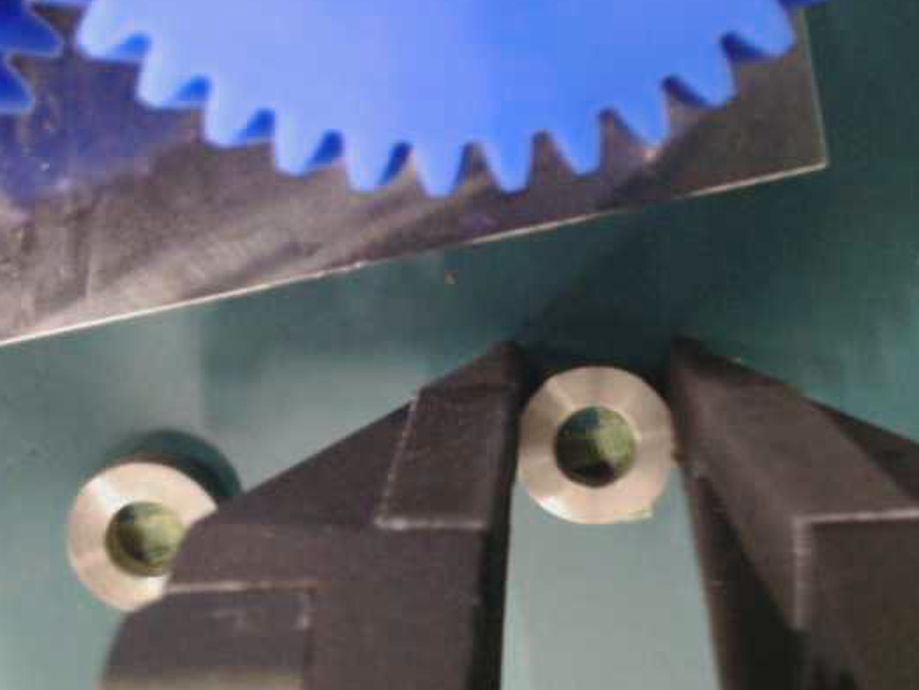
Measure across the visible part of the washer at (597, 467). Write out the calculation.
Real size ~ 2.5 cm
Edges: (597, 367), (597, 523)
Size in pixels = 523 - 367 = 156 px
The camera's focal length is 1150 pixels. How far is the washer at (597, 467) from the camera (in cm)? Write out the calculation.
Distance from the camera = focal length * real size / size in pixels = 1150 * 2.5 / 156 = 18.4 cm
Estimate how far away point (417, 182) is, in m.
0.14
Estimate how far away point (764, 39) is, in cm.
9.7
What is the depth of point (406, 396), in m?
0.17
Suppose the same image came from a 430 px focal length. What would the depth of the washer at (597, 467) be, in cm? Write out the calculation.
Distance from the camera = focal length * real size / size in pixels = 430 * 2.5 / 156 = 6.9 cm
